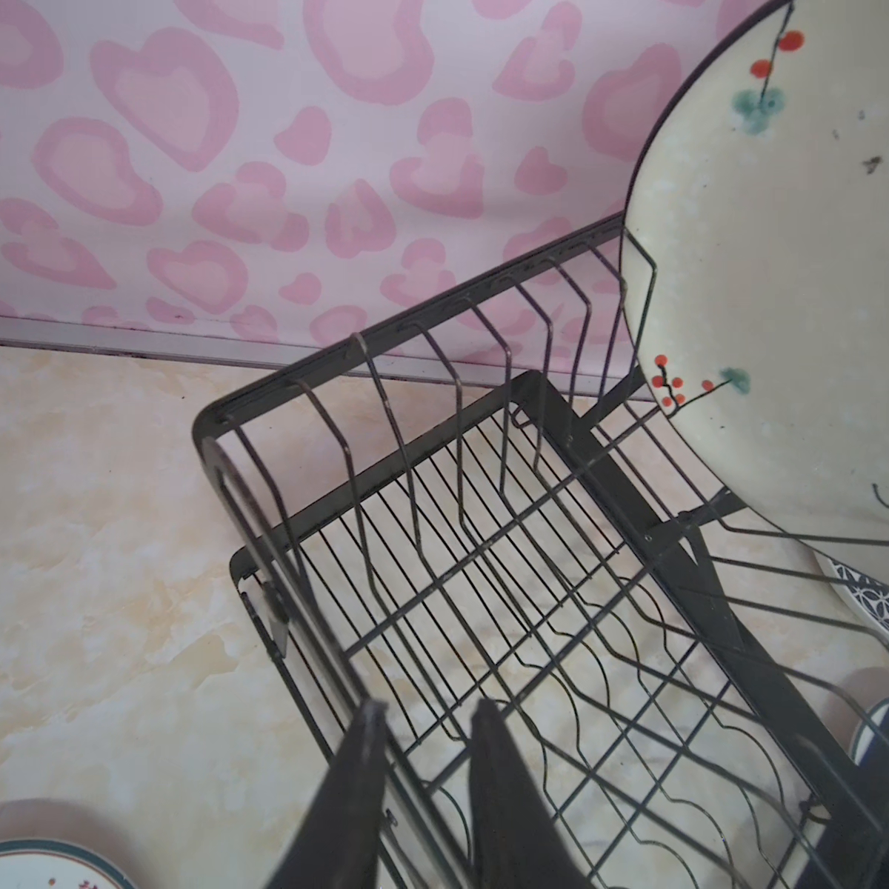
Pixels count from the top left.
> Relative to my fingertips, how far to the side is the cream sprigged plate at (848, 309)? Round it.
15 centimetres to the right
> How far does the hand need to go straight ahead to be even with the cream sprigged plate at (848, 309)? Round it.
11 centimetres
